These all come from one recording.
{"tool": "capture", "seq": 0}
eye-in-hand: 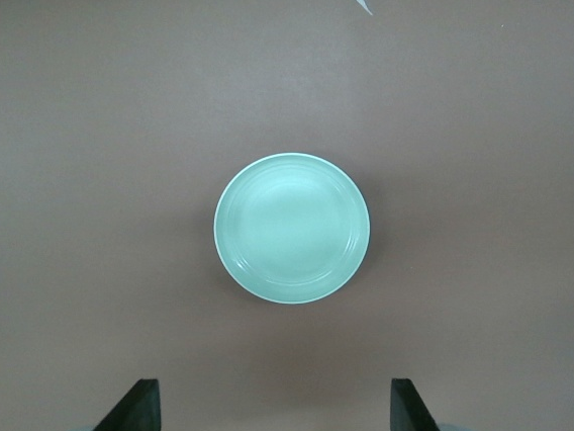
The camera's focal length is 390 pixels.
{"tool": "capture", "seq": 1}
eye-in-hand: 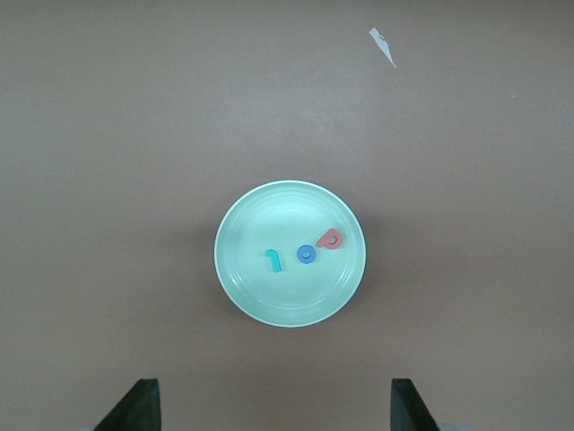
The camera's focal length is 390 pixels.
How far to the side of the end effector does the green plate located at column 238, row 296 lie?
74 mm to the left
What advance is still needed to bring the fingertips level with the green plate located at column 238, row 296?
about 361 mm
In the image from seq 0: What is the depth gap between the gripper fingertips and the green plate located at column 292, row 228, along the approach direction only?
about 362 mm
